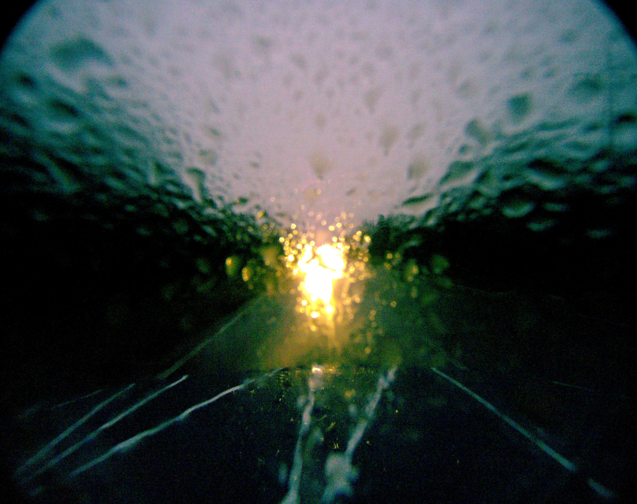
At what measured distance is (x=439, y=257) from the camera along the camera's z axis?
18.8 m

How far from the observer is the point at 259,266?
25.4 metres

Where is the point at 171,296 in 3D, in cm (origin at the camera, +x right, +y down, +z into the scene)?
(-675, 191, 1015)

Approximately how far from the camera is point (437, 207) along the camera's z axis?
18463mm

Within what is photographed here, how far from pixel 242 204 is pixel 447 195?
5744 cm

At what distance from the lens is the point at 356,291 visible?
9230 mm

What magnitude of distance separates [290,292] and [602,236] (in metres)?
11.7

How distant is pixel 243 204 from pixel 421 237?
55111 millimetres

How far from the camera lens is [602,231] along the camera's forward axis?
788 cm

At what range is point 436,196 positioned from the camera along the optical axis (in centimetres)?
1978

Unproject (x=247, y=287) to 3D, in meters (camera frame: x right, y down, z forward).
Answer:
(-3.69, 1.66, 11.34)

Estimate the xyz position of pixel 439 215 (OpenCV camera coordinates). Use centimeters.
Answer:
(1178, -387, 2211)

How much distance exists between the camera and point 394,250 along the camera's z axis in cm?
3040

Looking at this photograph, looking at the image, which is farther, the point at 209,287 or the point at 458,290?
the point at 209,287

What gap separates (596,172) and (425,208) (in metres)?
11.1

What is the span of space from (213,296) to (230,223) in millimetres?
25816

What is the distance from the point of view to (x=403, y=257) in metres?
26.3

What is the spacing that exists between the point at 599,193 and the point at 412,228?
60.3ft

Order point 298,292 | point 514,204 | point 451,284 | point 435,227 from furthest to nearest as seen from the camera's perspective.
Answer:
point 435,227
point 514,204
point 451,284
point 298,292

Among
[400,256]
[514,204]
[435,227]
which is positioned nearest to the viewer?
[514,204]

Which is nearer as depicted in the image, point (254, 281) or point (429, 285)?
point (429, 285)

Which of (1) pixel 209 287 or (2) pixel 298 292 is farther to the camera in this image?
(1) pixel 209 287

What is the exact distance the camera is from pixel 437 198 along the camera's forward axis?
63.4ft
